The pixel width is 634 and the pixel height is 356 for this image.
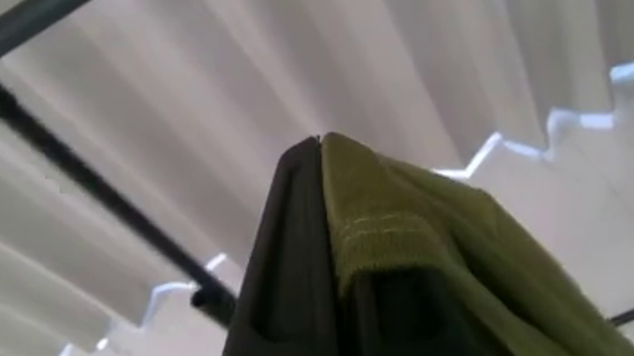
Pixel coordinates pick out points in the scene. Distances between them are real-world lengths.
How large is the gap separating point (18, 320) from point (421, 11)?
1.365 meters

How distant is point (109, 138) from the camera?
1252 mm

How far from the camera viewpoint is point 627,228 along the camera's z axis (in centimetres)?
130.4

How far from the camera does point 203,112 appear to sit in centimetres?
128.9

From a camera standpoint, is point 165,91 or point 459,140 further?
point 459,140

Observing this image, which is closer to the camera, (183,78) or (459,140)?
(183,78)

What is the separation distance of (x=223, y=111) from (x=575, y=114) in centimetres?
88.1

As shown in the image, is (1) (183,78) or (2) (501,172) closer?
(1) (183,78)

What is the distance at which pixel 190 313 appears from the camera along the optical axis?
1665 millimetres

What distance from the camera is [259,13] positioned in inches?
44.62

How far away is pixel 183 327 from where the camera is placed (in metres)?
1.652

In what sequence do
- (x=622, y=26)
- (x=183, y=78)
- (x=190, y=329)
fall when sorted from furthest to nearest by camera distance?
(x=190, y=329) → (x=622, y=26) → (x=183, y=78)

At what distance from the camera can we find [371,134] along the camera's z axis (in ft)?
4.675

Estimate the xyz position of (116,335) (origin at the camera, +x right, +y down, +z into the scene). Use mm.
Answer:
(-607, 478, 1737)

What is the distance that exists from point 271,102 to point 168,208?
37.9 centimetres

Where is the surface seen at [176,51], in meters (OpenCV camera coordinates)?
(-0.283, -0.254, 1.159)

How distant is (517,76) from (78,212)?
1096 mm

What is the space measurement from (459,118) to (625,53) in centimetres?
42.6

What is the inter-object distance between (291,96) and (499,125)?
0.566 meters

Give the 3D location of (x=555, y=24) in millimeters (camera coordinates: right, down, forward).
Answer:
(522, -337, 1320)

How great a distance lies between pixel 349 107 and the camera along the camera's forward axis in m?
1.363

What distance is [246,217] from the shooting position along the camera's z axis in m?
1.524

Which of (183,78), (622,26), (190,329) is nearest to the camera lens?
(183,78)
